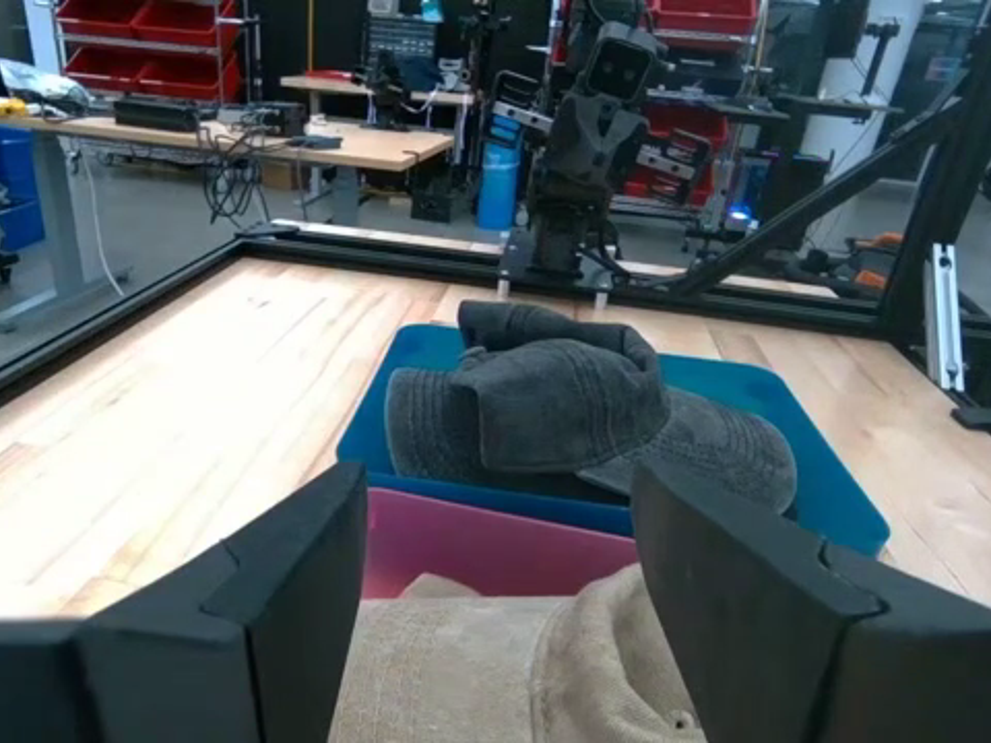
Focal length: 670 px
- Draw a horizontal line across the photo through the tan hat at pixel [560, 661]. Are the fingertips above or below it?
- above
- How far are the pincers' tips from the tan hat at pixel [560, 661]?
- 14.5 cm
